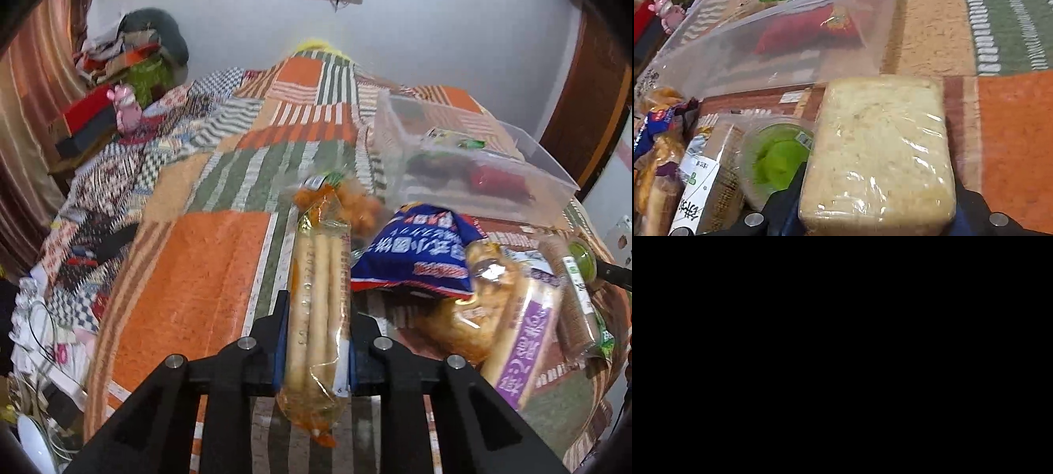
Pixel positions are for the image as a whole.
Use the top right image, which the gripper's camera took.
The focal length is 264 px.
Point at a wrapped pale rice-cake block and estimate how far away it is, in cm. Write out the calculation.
Position in the image: (879, 156)
Edge pixels: (806, 166), (950, 159)
Size in the image = sqrt((950 - 806)^2 + (166 - 159)^2) = 144 px
Actual size: about 5.4 cm
Distance = focal length * actual size / size in the image = 264 * 5.4 / 144 = 9.9 cm
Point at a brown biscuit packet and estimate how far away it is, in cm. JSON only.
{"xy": [716, 185], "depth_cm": 12.1}
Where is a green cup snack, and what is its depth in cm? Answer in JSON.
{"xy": [775, 160], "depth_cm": 12.0}
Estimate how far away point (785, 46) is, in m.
0.17
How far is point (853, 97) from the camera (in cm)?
11.6
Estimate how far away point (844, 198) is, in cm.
8.6
